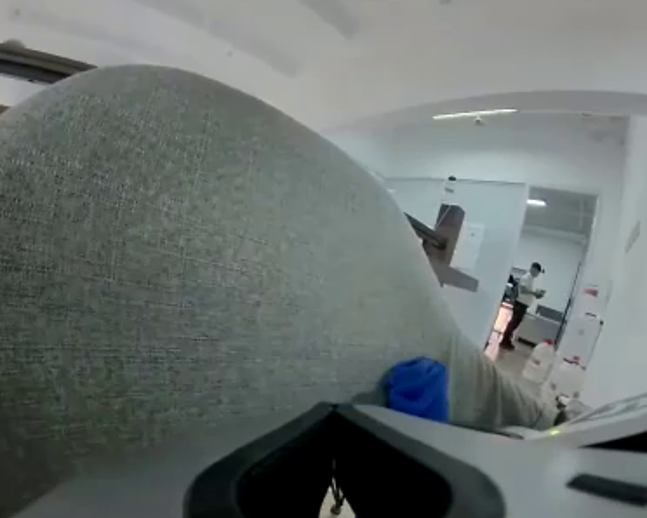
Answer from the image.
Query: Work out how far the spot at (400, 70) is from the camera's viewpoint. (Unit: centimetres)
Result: 232 centimetres
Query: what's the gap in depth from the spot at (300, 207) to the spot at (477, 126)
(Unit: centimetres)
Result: 325 centimetres
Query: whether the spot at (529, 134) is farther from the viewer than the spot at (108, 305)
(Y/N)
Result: Y
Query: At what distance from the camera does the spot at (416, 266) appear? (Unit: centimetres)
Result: 22 centimetres
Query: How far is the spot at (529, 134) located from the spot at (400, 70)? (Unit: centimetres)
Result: 207 centimetres
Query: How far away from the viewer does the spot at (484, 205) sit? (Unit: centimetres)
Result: 336 centimetres
